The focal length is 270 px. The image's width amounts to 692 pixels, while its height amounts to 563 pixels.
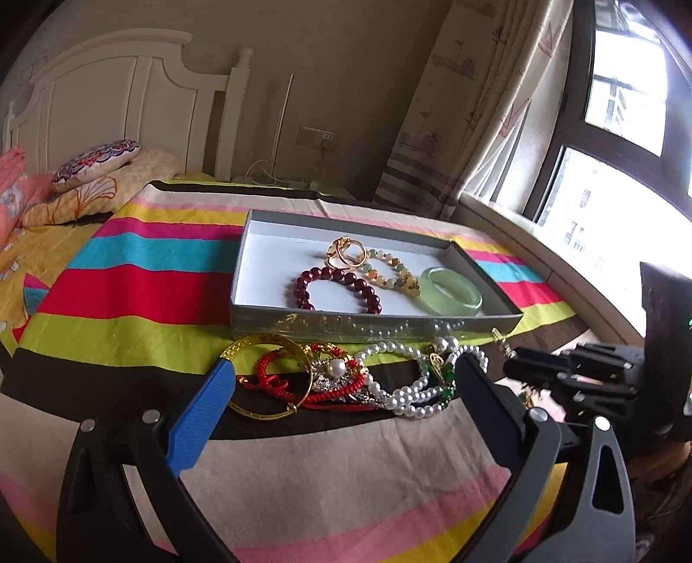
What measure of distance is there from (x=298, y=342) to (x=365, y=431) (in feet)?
0.26

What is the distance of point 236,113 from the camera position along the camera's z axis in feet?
2.66

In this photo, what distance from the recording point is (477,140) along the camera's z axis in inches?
24.36

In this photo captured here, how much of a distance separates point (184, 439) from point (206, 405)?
19 millimetres

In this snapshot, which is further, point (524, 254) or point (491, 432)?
point (524, 254)

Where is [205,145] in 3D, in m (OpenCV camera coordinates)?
(-0.561, -0.560, 0.861)

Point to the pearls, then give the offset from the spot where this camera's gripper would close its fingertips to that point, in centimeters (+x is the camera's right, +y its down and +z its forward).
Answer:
(411,392), offset (4.4, 3.6, 3.2)

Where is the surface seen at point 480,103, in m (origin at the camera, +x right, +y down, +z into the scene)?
(0.437, -0.586, 0.634)

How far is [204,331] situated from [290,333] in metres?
0.06

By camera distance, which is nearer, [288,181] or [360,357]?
[360,357]

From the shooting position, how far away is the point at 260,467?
0.352ft

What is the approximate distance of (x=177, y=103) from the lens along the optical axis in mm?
700

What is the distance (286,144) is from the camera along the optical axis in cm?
98.6

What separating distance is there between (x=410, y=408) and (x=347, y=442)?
0.05 m

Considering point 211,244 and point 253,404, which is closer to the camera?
point 253,404

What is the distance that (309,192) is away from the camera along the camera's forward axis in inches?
18.59

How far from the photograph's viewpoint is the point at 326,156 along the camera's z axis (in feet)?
3.51

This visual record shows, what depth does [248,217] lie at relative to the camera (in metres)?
0.26
